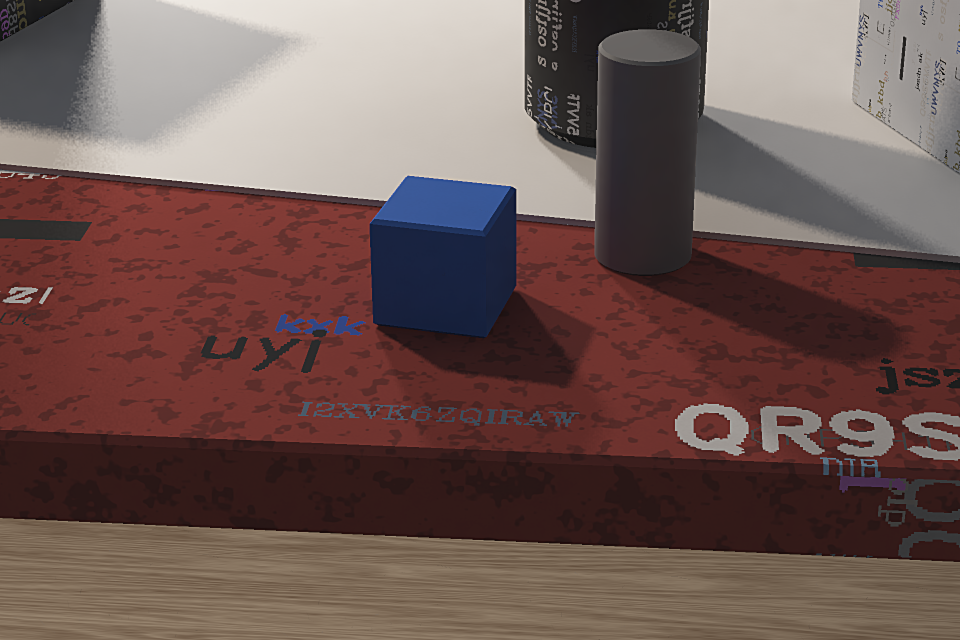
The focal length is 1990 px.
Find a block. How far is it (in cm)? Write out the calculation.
Position in the image: (443, 256)
Edges: (434, 331), (450, 180)
Size in pixels = √((450 - 434)² + (331 - 180)²) = 152 px
Physical size ≈ 4.5 cm
Depth = focal length × physical size / size in pixels = 1990 × 4.5 / 152 = 58.9 cm
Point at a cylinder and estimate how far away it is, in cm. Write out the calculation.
Position in the image: (646, 151)
Edges: (644, 275), (650, 29)
Size in pixels = √((650 - 644)² + (275 - 29)²) = 246 px
Physical size ≈ 7.3 cm
Depth = focal length × physical size / size in pixels = 1990 × 7.3 / 246 = 59.1 cm
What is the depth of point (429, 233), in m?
0.554
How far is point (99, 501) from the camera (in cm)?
52.8
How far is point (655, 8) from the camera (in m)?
0.656
